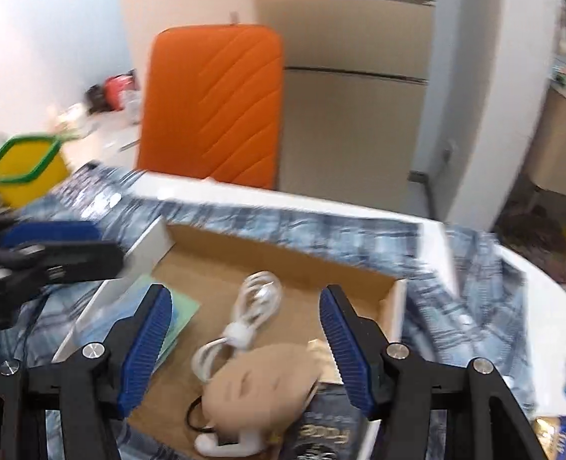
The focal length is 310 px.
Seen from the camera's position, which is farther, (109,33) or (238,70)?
(109,33)

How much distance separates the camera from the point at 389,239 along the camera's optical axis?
0.333 meters

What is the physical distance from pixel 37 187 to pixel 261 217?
312mm

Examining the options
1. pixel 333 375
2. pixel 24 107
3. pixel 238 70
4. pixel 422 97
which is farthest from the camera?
pixel 24 107

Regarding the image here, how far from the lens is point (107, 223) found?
0.344m

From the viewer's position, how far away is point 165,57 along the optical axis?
0.535 meters

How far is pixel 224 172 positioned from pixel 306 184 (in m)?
0.584

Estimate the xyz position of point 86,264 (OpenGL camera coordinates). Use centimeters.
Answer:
(-8.8, -1.7, -11.8)

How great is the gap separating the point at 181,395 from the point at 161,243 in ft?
0.512

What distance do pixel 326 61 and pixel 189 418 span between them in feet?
2.953

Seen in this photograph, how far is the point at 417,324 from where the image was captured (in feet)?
0.782

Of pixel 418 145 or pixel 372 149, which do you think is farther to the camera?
pixel 418 145

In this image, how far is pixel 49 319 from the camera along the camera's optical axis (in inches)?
9.42

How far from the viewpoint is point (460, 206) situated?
112.3 centimetres

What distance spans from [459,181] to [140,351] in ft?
4.168

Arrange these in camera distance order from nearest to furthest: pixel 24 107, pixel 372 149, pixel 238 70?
pixel 238 70
pixel 372 149
pixel 24 107

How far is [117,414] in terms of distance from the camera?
0.194 ft

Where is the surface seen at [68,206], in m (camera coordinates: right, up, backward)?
(-0.282, 0.028, -0.334)

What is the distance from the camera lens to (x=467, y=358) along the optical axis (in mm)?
201

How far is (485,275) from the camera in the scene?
274mm

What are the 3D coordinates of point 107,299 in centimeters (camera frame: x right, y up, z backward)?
(-15.5, -6.6, -23.9)

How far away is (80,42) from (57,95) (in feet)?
1.903

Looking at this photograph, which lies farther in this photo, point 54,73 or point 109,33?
point 109,33
